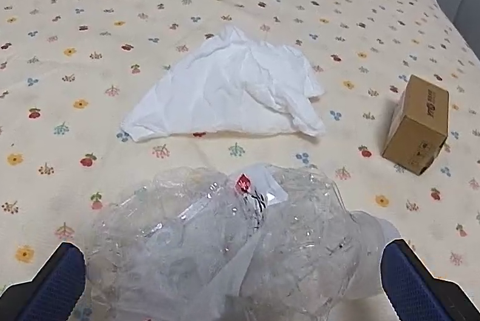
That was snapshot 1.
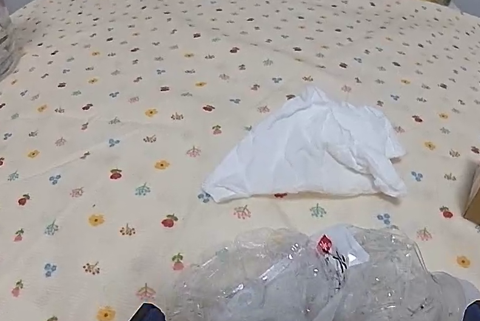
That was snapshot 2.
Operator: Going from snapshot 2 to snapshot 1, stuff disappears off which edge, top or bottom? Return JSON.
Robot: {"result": "top"}
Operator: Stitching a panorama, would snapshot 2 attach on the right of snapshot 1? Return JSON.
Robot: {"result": "no"}
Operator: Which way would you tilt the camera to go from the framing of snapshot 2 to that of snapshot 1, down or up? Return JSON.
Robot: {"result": "down"}
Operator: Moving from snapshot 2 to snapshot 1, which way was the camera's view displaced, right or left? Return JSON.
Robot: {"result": "right"}
